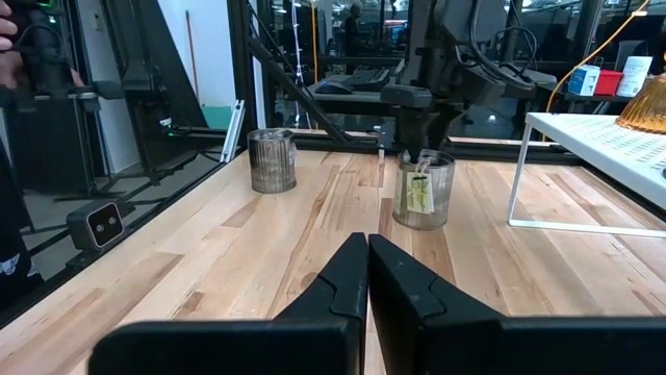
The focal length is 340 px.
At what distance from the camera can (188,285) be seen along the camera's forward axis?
0.348 metres

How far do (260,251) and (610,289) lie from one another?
38.4cm

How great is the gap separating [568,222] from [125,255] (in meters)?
0.587

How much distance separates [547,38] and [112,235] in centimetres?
288.5

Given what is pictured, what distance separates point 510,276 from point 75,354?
16.29 inches

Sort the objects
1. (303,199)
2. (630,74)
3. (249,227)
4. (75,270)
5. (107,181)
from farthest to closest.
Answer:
(107,181) > (630,74) > (303,199) > (249,227) > (75,270)

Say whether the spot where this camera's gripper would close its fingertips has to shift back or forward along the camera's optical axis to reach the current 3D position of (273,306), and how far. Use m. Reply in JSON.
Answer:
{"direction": "forward", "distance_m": 0.214}

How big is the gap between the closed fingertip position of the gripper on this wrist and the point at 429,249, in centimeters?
32.8

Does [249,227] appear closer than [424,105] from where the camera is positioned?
No

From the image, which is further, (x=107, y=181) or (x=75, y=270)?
(x=107, y=181)

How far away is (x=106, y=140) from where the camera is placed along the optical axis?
278.7cm

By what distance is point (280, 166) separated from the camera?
0.550 meters

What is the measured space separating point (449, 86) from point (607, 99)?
6.600 feet

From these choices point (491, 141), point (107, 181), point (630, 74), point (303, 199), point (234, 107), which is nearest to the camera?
point (303, 199)

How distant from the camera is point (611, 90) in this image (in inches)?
73.78

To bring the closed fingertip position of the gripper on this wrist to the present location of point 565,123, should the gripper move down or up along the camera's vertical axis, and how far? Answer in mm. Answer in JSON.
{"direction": "up", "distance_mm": 91}

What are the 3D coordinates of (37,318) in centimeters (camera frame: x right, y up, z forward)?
(-27.4, -11.6, 30.4)

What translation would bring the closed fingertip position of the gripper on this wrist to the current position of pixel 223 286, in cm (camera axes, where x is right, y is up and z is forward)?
(-13.1, -8.2, 23.9)

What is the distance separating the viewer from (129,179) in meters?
2.957

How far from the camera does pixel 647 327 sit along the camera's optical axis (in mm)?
36

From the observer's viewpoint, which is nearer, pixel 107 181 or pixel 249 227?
pixel 249 227

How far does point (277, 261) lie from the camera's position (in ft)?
1.279

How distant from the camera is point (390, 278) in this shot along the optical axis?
0.075m

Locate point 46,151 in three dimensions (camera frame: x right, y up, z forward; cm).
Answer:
(-221.3, 28.7, 252.4)

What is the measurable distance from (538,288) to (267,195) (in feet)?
1.294

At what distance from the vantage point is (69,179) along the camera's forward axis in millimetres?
2617

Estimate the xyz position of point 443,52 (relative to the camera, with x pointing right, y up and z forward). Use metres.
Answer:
(0.125, 0.166, 0.408)
